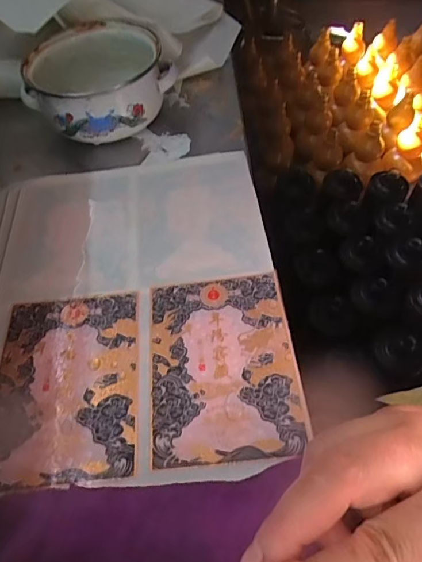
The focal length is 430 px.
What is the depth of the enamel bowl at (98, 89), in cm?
45.9
